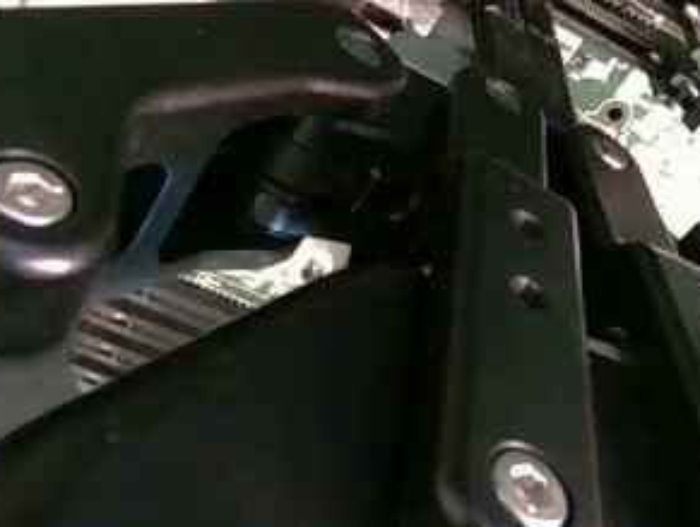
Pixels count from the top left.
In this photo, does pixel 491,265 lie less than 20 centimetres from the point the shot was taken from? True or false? true
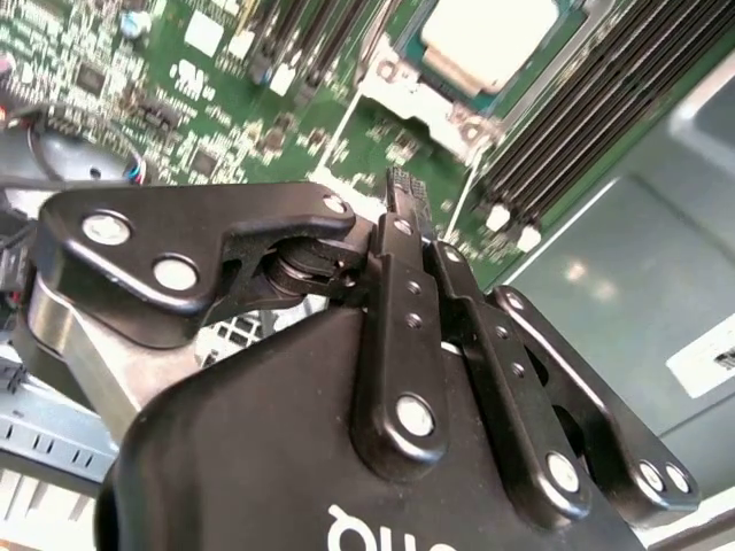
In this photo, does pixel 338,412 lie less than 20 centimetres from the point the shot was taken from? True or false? true
